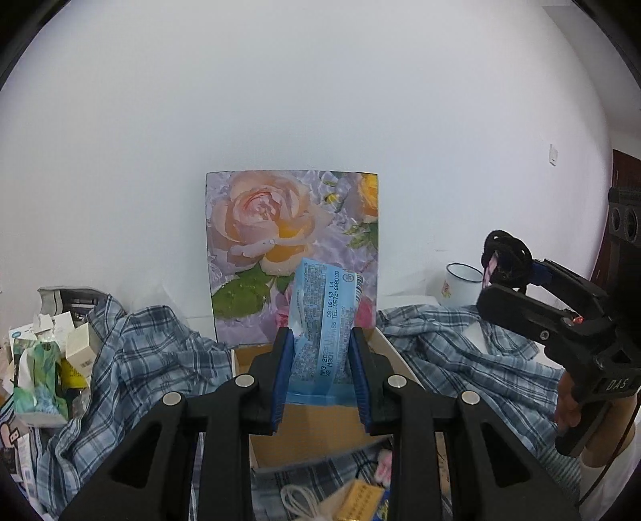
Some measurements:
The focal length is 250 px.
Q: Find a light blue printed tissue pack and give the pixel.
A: (x=325, y=313)
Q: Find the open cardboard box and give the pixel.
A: (x=321, y=425)
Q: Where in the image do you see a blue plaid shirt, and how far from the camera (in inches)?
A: (x=152, y=361), 11 inches
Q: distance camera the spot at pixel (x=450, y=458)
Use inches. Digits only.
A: 2
